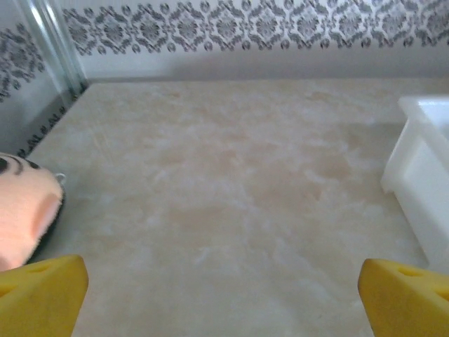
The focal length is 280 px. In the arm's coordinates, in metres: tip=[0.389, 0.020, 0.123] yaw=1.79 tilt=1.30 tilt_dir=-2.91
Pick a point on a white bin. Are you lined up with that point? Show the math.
White bin: pixel (417, 170)
Where the gripper would land if lowered straight down: below the image
Offset right in the image ≈ 0.142 m
Offset up in the image ≈ 0.106 m
Image right, in the arm's axes = (cos(yaw), sin(yaw)) = (cos(1.79), sin(1.79)) = (-0.217, 0.976)
Image up, in the arm's axes = (-sin(yaw), cos(yaw)) = (-0.976, -0.217)
Move = offset right × image right + offset up × image up = 0.142 × (-0.217, 0.976) + 0.106 × (-0.976, -0.217) = (-0.134, 0.116) m
Target = tip + move = (0.389, 0.020) + (-0.134, 0.116) = (0.255, 0.136) m
Distance to move = √((-0.134)² + 0.116²) = 0.177 m
Lined up (within 0.02 m)? 0.177 ≥ 0.02, so no
